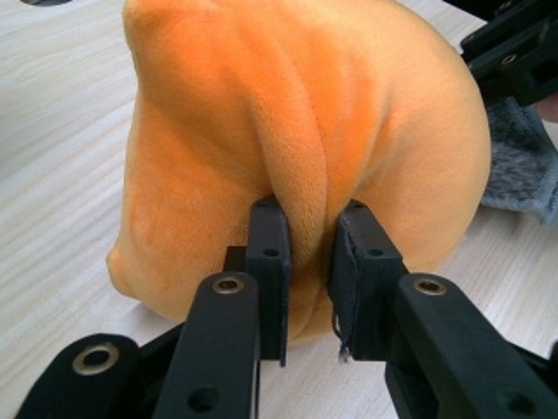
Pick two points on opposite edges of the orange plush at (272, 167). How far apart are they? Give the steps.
Physical span ~ 10.1 cm
Opposite edges: (125, 158), (486, 182)
Span in pixels = sqrt((486 - 125)**2 + (182 - 158)**2) = 362 px
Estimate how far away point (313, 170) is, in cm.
8.3
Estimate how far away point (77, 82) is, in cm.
23.9
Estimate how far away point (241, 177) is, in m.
0.09
